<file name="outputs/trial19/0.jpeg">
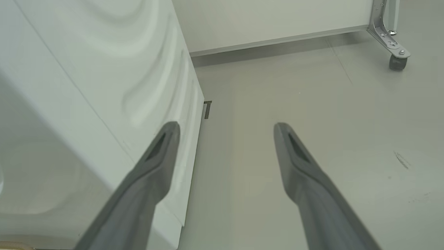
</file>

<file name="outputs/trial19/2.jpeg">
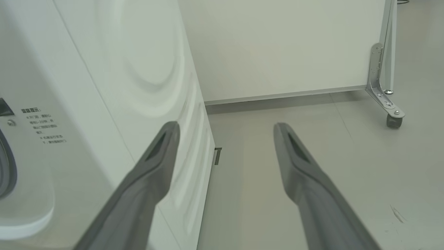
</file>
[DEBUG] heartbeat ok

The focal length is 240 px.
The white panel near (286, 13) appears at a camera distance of 70.4 cm.
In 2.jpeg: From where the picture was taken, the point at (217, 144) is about 84.6 cm away.
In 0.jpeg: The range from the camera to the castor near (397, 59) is 65.6 cm.
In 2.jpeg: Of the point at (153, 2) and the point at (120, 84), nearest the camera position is the point at (120, 84).
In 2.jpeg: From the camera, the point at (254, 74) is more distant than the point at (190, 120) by 26.5 cm.
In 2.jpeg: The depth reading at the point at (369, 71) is 79.9 cm.
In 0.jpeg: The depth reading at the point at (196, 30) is 75.5 cm.
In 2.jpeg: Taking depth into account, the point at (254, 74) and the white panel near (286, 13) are 21.8 cm apart.
